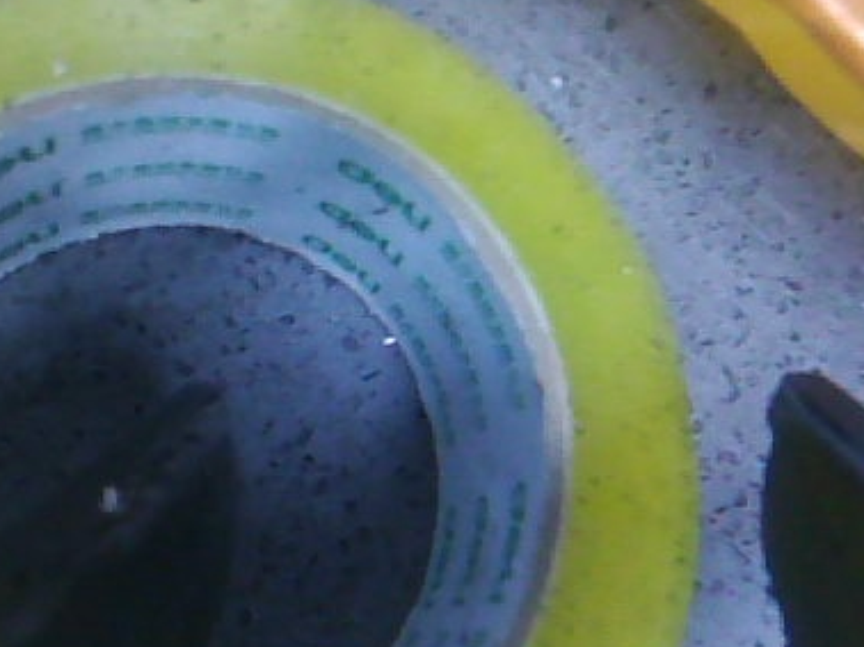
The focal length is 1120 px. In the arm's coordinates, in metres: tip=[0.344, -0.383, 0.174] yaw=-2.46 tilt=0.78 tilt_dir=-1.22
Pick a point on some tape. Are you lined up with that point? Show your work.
Tape: pixel (30, 113)
Spot straight below the gripper: (381, 541)
Offset right in the picture: about -0.052 m
Offset up in the picture: about 0.041 m
Picture right, in the arm's axes = (cos(yaw), sin(yaw)) = (cos(-2.46), sin(-2.46)) = (-0.777, -0.630)
Picture up, in the arm's axes = (-sin(yaw), cos(yaw)) = (0.630, -0.777)
Move = offset right * picture right + offset up * picture up = -0.052 * (-0.777, -0.630) + 0.041 * (0.630, -0.777) = (0.066, 0.001) m
Goal = tip + move = (0.344, -0.383) + (0.066, 0.001) = (0.410, -0.382) m
Distance to move = sqrt(0.066^2 + 0.001^2) = 0.066 m
Lined up (within 0.02 m)? 0.066 >= 0.02, so no
